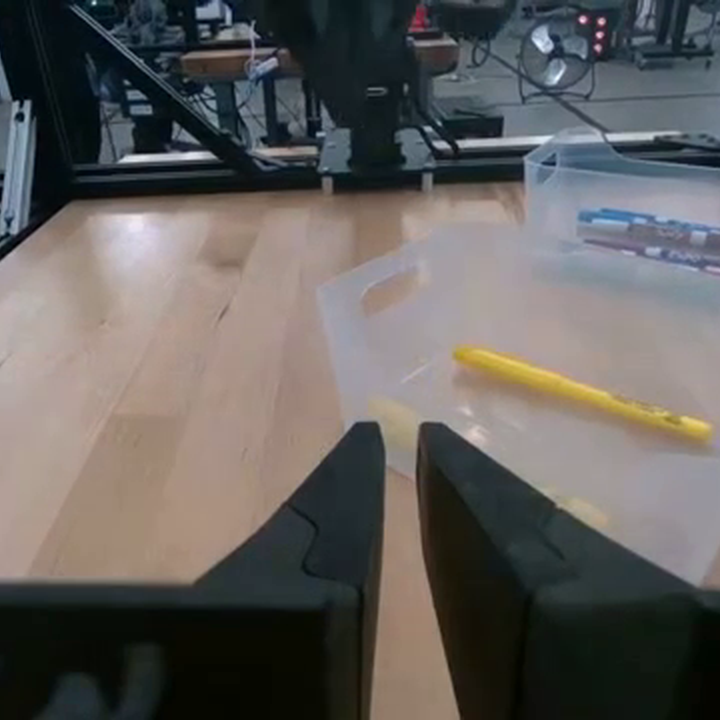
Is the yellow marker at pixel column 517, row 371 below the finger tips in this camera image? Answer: No.
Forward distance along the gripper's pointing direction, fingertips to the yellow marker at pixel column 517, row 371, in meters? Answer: 0.26 m more.
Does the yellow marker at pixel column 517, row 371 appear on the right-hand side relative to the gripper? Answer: yes
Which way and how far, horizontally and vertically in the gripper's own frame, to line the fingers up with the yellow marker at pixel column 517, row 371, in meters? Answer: Move 0.09 m to the right and 0.08 m down.
